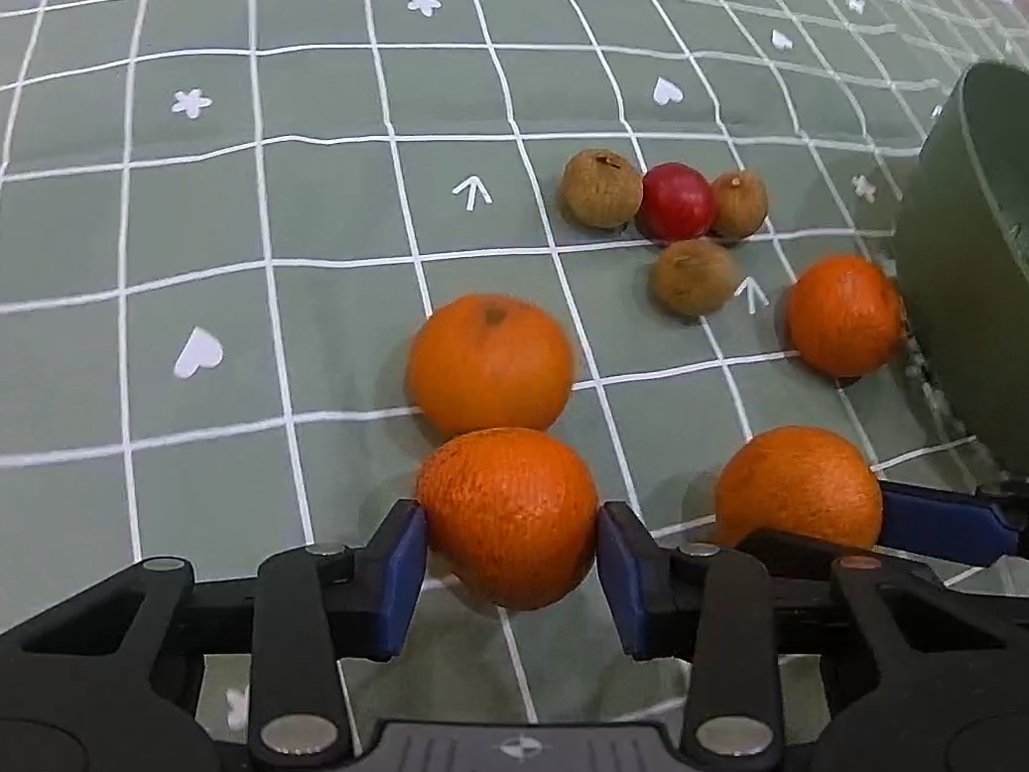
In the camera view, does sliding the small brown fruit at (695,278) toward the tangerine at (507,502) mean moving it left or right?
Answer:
left
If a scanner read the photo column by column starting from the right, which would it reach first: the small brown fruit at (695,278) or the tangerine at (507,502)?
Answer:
the small brown fruit
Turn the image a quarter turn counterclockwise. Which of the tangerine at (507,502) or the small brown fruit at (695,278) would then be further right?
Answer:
the tangerine
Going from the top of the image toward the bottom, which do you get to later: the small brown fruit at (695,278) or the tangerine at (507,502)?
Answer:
the tangerine
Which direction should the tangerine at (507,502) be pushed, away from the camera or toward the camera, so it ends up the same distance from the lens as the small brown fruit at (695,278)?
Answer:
away from the camera
